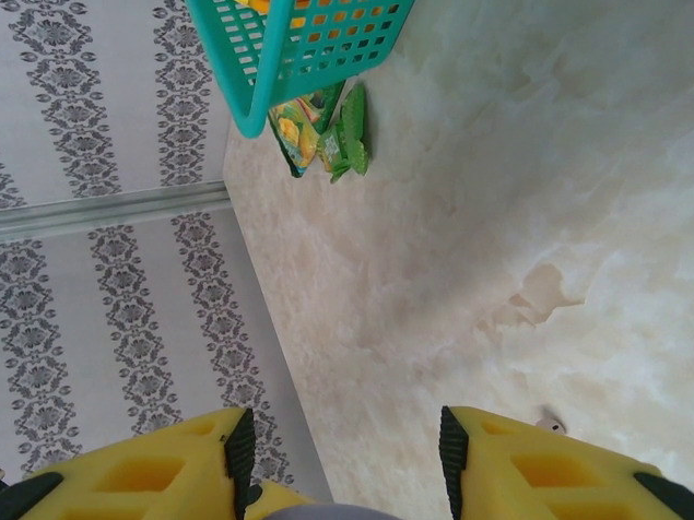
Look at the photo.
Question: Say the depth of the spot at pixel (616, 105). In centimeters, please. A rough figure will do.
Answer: 18 cm

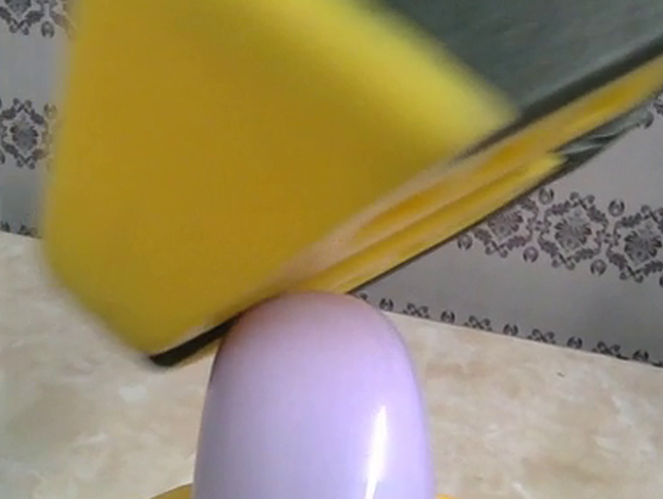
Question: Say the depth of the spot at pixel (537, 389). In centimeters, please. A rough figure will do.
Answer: 50 cm

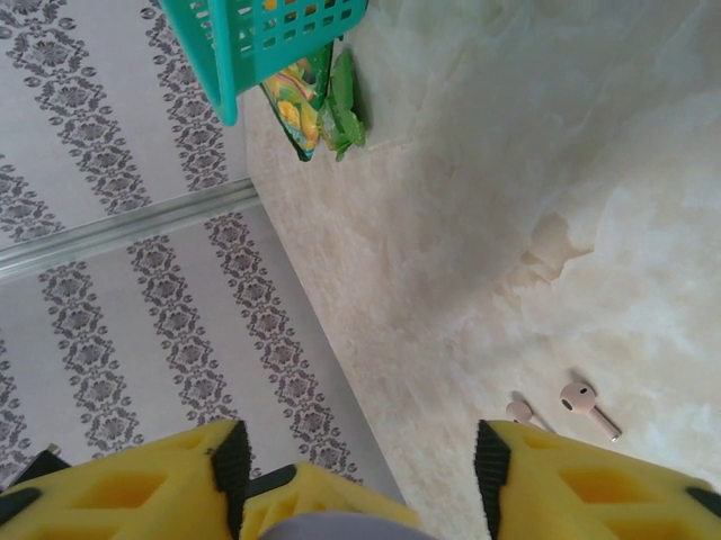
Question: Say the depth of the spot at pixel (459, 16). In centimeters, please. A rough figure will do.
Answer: 21 cm

